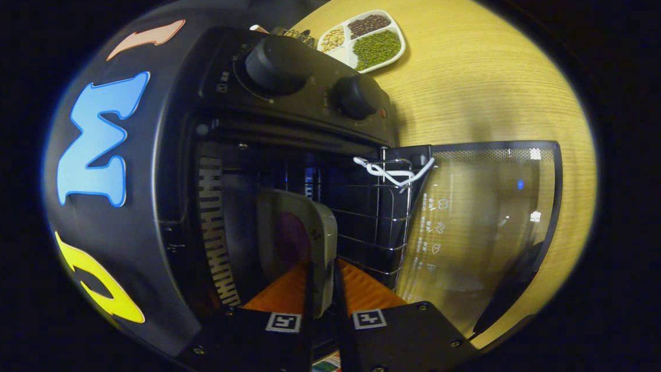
<question>Report the depth value at the surface at (361, 137).
(A) 2.7 in (B) 5.2 in</question>
<answer>B</answer>
<question>What is the direct line distance between the surface at (361, 137) and the surface at (244, 80)?
(A) 7.5 in (B) 0.8 in (C) 3.6 in (D) 1.7 in</question>
<answer>C</answer>
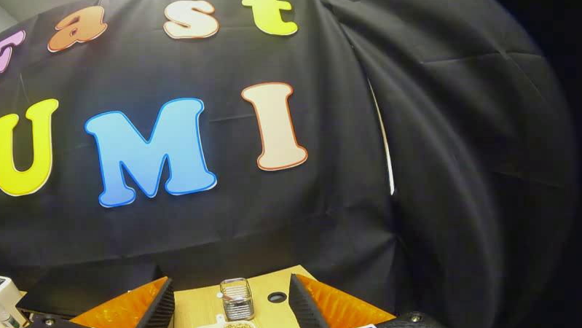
<question>Report the depth value at the surface at (346, 112).
(A) 32.8 in (B) 18.0 in</question>
<answer>A</answer>
<question>What is the direct line distance between the surface at (347, 83) and the surface at (134, 19)?
(A) 32.5 in (B) 7.6 in (C) 15.7 in</question>
<answer>A</answer>
